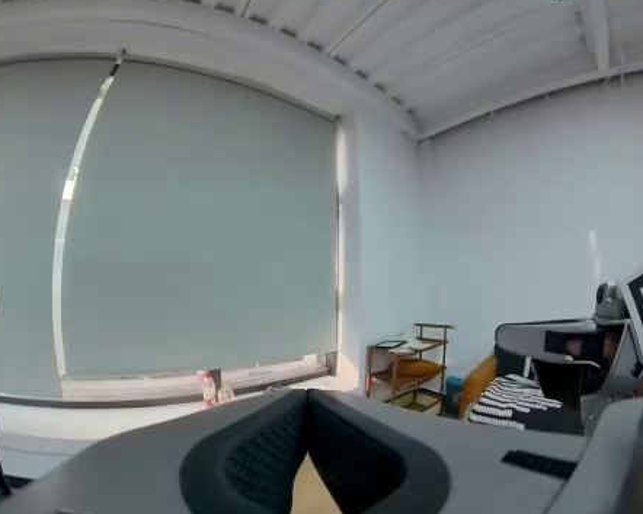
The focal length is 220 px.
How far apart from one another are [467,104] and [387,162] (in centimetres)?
116.4

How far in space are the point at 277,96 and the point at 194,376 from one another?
224.7cm

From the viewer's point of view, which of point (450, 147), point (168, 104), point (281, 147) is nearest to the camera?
point (168, 104)

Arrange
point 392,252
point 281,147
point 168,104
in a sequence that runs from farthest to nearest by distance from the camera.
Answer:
1. point 392,252
2. point 281,147
3. point 168,104

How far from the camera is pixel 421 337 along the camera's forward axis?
1.99m

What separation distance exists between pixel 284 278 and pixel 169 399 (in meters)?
1.11

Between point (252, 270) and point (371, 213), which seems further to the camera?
point (371, 213)

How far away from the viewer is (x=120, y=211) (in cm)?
94.4

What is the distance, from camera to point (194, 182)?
3.991ft

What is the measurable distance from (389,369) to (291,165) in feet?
6.04

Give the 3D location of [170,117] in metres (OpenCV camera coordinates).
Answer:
(-0.953, -0.941, 1.147)

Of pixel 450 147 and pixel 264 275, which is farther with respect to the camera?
pixel 450 147

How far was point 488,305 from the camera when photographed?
1.83 m

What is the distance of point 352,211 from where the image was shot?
1784 millimetres

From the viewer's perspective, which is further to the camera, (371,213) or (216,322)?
(371,213)

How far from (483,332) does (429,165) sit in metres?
1.92

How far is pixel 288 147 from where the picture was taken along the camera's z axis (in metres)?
1.66

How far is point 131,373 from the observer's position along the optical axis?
859mm

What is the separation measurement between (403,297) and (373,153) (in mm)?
1339

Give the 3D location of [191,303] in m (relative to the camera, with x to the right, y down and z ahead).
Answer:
(-0.749, 0.258, 1.127)

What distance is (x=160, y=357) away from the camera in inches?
38.37

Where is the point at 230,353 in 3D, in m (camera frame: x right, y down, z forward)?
(-0.562, 0.592, 1.217)

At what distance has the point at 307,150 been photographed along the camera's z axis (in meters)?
1.77
